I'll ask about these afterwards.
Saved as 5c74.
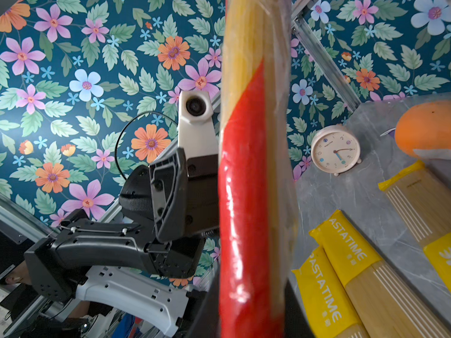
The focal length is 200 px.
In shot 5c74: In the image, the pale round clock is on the right.
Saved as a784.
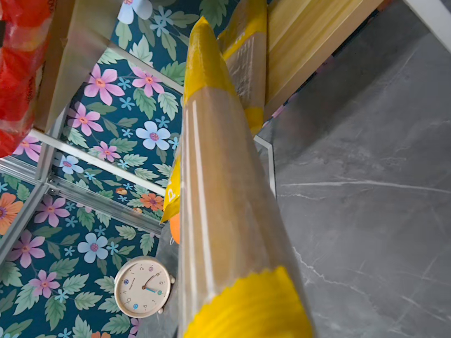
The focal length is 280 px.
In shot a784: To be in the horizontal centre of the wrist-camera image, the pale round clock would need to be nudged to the right.
